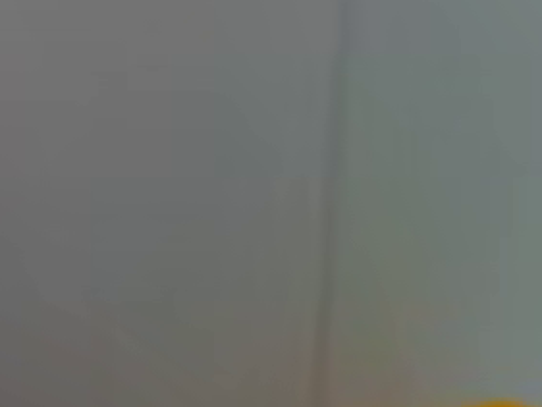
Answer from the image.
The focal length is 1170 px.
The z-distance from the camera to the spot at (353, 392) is 60.3 cm.
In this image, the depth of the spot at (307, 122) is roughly 54.1 cm.
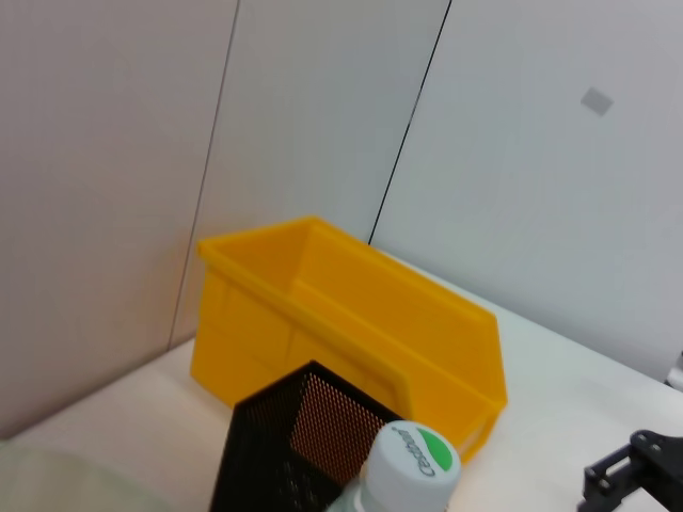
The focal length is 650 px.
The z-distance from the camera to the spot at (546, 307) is 81.8 cm.
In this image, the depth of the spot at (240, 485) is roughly 34.3 cm.
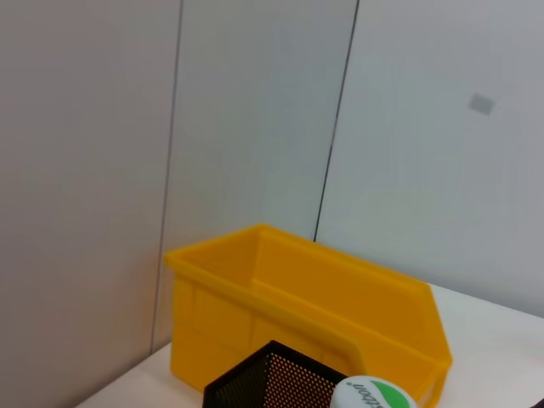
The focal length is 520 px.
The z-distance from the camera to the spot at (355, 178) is 81.0 cm.
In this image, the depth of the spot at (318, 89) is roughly 71.3 cm.
